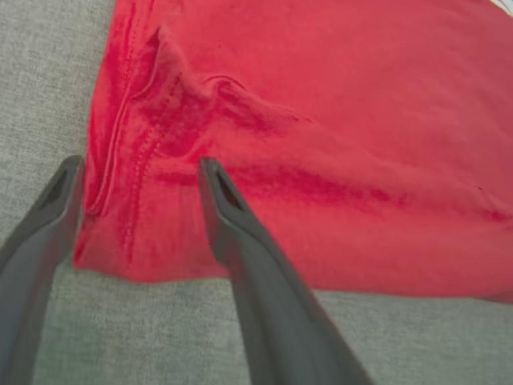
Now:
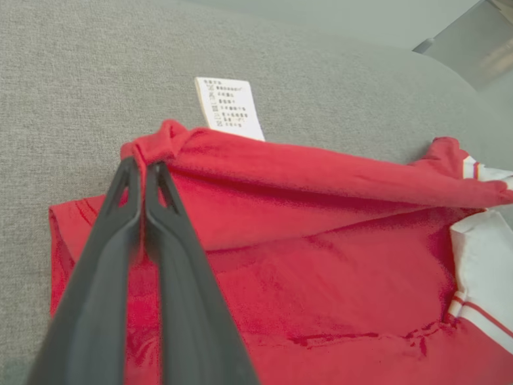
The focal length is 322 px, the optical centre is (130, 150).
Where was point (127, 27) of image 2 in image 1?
out of view
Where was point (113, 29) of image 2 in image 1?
out of view
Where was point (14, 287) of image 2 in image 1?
out of view
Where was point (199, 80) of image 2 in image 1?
out of view
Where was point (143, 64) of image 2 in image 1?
out of view
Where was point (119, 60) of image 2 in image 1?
out of view
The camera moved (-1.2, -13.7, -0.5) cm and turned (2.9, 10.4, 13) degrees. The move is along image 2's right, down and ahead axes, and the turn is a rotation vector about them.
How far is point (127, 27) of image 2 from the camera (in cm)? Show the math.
Match in image 1: out of view, so can't triangulate
Depth ≈ 28.4 cm
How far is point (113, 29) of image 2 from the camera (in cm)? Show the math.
Match in image 1: out of view, so can't triangulate
Depth ≈ 27.7 cm
